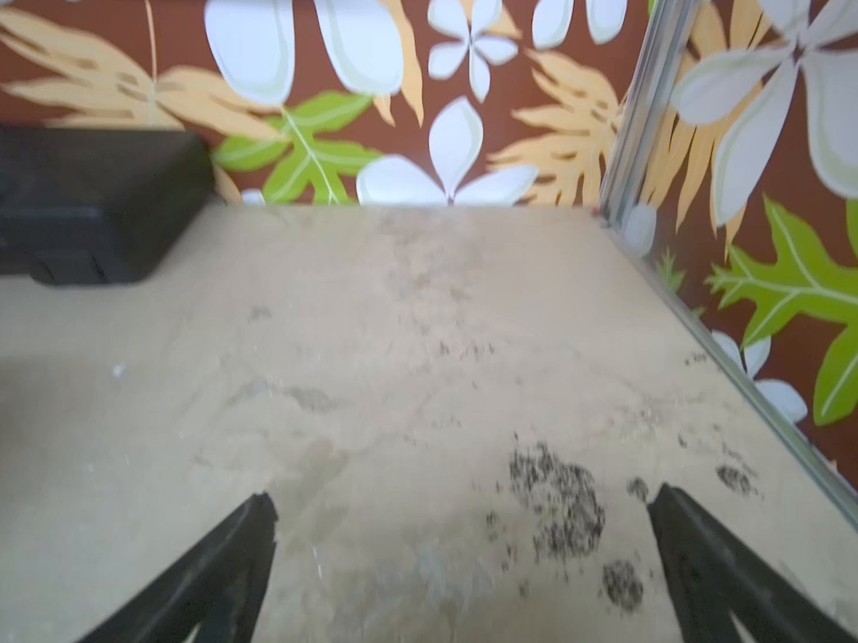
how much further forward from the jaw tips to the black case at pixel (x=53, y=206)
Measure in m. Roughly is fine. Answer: 0.20 meters
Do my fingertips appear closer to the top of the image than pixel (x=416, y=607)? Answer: yes
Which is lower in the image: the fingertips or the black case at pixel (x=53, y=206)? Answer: the fingertips
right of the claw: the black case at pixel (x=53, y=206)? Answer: no
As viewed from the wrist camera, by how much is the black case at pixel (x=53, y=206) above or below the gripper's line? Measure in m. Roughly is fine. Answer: up: 0.02 meters
